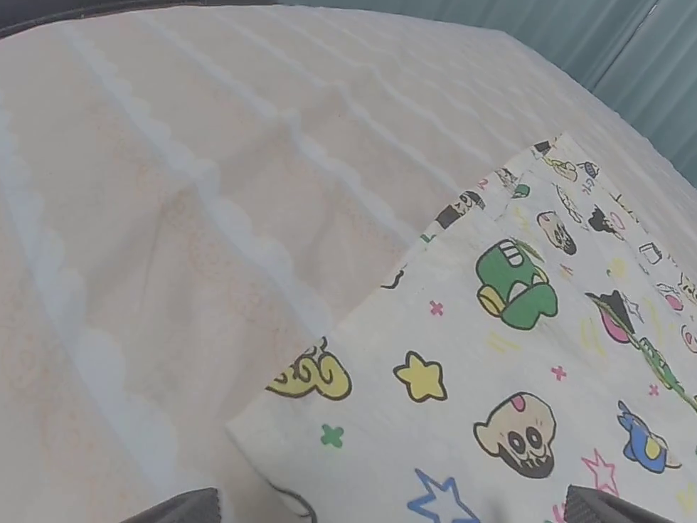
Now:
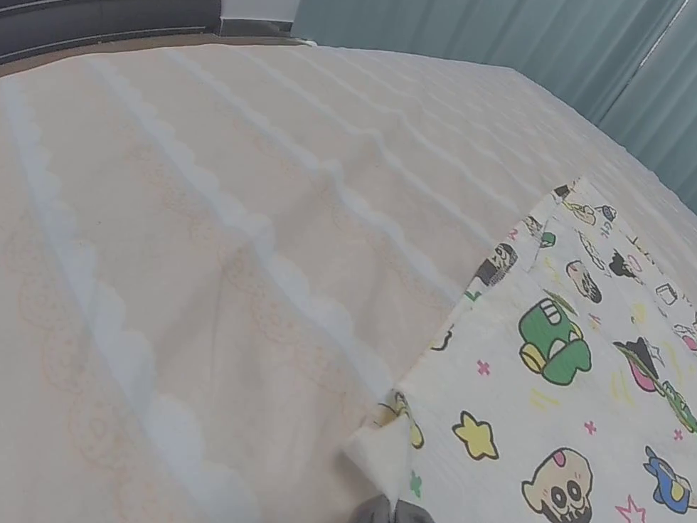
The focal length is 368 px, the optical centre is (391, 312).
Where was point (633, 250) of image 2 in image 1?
[616, 208]
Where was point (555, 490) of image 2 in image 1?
[512, 435]
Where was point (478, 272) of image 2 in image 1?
[438, 217]
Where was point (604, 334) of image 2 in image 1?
[575, 284]
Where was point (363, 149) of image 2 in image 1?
[327, 99]
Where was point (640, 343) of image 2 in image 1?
[615, 296]
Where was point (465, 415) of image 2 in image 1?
[411, 356]
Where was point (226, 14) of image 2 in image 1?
out of view
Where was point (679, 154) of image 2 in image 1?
[675, 121]
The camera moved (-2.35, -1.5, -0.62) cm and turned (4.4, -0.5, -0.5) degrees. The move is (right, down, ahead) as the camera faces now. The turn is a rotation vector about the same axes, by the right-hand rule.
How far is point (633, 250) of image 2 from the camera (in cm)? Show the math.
Match in image 1: (616, 208)
Lens distortion: too large to triangulate
Estimated depth ≈ 37.5 cm
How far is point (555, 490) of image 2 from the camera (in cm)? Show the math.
Match in image 1: (512, 435)
Lens distortion: too large to triangulate
Estimated depth ≈ 14.7 cm
